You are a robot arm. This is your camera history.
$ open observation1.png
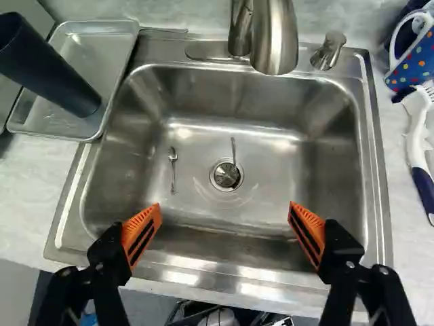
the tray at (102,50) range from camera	40.3 cm
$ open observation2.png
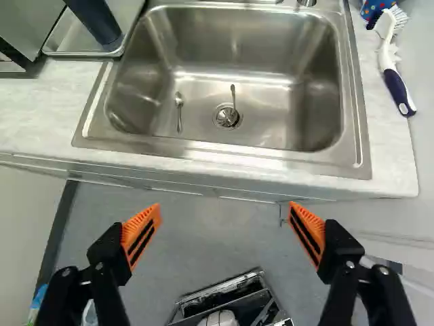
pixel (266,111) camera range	60.0 cm
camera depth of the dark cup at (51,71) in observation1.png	25.3 cm
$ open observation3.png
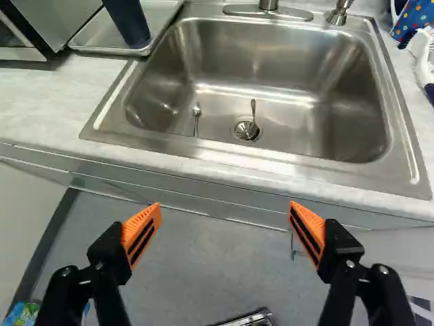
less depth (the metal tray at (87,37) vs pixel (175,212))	the metal tray at (87,37)
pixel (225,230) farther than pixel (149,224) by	89.2 cm
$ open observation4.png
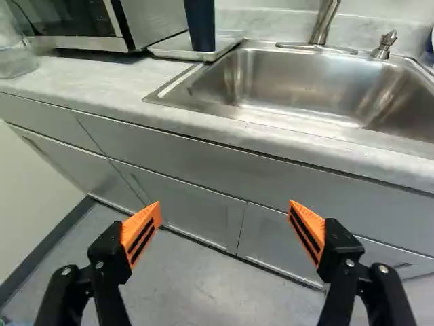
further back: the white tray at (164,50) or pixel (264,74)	pixel (264,74)
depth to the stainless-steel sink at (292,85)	59.4 cm
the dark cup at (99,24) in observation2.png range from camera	37.3 cm
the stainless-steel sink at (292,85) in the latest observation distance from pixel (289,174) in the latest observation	46.9 cm
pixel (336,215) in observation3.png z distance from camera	32.5 cm
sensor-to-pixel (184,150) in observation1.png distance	55.8 cm
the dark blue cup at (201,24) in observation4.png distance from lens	43.6 cm
